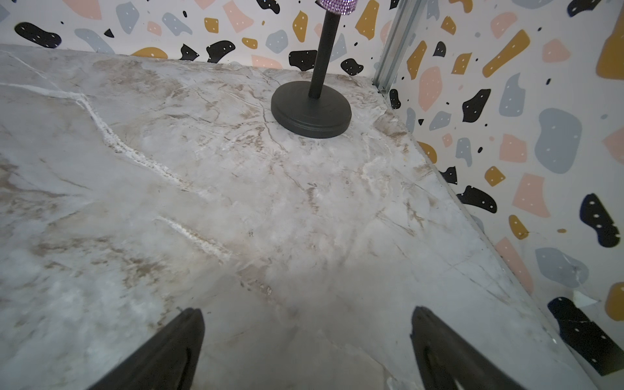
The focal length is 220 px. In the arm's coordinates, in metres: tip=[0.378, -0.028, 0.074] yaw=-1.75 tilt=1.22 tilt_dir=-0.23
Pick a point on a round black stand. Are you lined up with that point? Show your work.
Round black stand: at (315, 114)
Spot straight below the gripper: (295, 348)
Error right in the picture ≈ 0.013 m
Error up in the picture ≈ 0.233 m
Picture right, in the arm's axes = (cos(yaw), sin(yaw)) = (cos(-1.75), sin(-1.75)) = (-0.178, -0.984)
Picture up, in the arm's axes = (-sin(yaw), cos(yaw)) = (0.984, -0.178)
Move = error right * picture right + error up * picture up = 0.013 * (-0.178, -0.984) + 0.233 * (0.984, -0.178) = (0.227, -0.054) m
Target = tip + move = (0.378, -0.028) + (0.227, -0.054) = (0.605, -0.082) m
Length of the move = sqrt(0.227^2 + (-0.054)^2) = 0.233 m
Lined up (within 0.02 m)? 0.233 >= 0.02, so no
